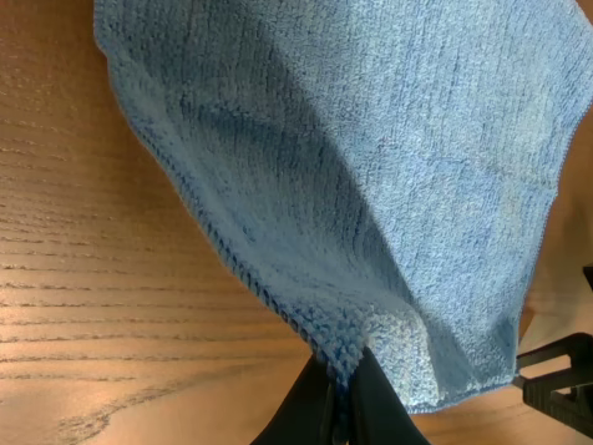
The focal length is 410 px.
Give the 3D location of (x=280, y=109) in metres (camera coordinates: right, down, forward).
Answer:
(-0.006, -0.052, 0.187)

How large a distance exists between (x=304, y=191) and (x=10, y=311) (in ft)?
0.42

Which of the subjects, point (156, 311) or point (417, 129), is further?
point (417, 129)

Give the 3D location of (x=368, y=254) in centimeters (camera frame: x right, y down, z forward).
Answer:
(4.0, 1.8, 22.1)

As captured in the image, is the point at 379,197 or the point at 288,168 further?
the point at 379,197

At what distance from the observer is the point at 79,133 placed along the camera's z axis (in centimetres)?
16.1

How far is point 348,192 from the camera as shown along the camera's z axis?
21.0 centimetres

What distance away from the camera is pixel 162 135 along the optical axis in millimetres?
165

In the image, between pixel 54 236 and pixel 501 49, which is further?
pixel 501 49

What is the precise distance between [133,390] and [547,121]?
1.002ft

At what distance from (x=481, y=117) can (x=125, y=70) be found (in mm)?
199

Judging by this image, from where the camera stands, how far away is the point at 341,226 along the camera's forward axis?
0.21 m

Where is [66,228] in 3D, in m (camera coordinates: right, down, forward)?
(-0.088, 0.002, 0.166)

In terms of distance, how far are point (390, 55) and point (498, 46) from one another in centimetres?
8.6

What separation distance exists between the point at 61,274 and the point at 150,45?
0.10 m

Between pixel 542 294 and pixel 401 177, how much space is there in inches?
7.96

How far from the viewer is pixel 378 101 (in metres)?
0.21

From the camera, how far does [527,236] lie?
285 mm

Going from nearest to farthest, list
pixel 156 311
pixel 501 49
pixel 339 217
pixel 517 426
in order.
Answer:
1. pixel 156 311
2. pixel 339 217
3. pixel 501 49
4. pixel 517 426

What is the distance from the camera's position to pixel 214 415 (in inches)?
8.31

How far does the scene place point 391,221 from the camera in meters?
0.23

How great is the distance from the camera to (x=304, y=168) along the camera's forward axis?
7.80 inches

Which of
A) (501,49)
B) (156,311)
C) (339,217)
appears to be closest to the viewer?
(156,311)
